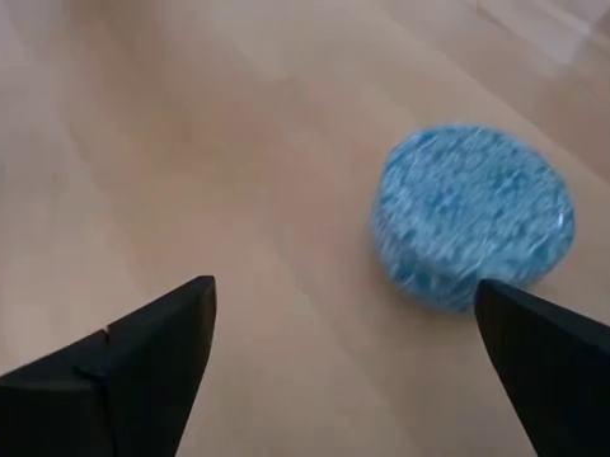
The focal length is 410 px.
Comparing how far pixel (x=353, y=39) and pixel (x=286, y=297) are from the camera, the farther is pixel (x=353, y=39).
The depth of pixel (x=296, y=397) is 0.131 m.
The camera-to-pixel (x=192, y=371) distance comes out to 0.091 m.
